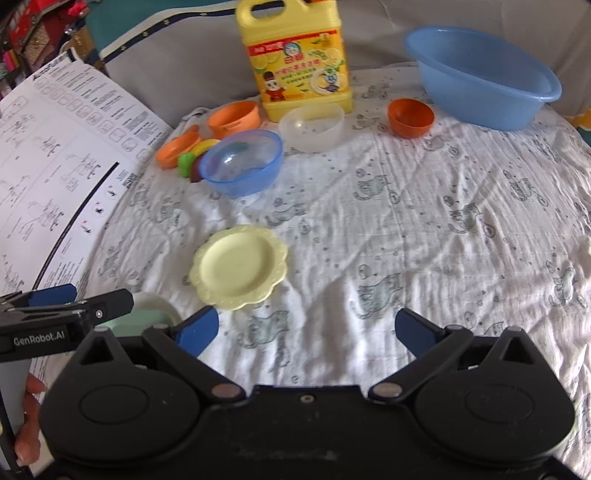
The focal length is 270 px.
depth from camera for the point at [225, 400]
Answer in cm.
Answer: I'd say 5.2 cm.
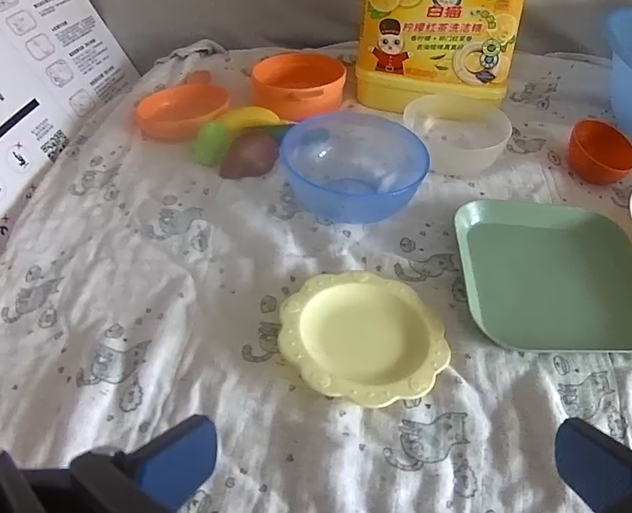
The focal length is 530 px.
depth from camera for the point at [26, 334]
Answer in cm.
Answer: I'd say 32.0 cm.
